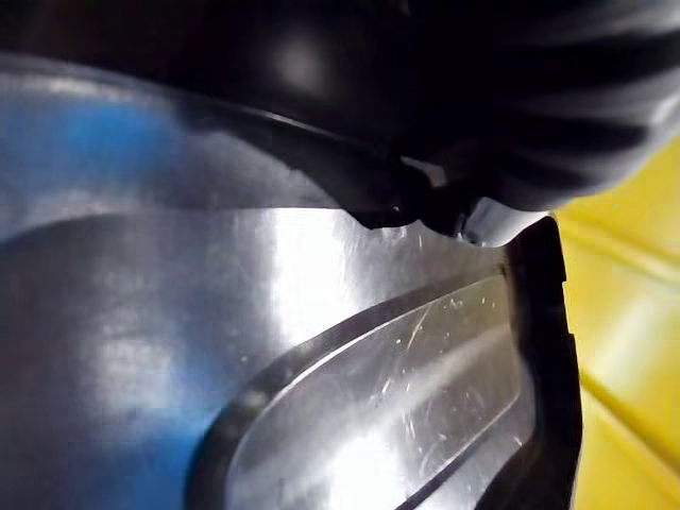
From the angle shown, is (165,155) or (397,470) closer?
(165,155)

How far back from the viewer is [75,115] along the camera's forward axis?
1.87 inches

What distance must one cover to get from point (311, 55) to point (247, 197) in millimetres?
28

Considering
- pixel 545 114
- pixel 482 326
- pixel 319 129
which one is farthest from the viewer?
pixel 482 326

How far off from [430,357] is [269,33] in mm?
89

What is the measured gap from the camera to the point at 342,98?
0.07m

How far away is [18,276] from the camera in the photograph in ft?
0.14

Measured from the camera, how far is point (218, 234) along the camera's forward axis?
6.2cm

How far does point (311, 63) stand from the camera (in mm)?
62

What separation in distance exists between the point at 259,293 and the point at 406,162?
48mm

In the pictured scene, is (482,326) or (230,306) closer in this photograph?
(230,306)

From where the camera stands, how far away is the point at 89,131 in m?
0.05

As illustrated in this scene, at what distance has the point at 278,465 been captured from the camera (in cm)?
6.9

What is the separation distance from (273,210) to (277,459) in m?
0.05

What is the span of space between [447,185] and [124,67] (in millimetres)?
67

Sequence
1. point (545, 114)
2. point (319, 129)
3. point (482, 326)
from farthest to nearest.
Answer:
point (482, 326)
point (319, 129)
point (545, 114)

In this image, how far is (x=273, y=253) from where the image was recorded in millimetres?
69

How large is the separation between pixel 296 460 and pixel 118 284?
0.05m

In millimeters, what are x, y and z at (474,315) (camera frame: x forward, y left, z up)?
(117, -45, -14)

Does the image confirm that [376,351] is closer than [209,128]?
No

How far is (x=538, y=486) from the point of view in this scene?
0.13 meters

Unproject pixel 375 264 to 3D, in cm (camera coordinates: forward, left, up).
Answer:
(8.6, -0.7, 0.3)

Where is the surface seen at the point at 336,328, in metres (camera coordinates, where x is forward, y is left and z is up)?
(0.081, 0.003, -0.013)
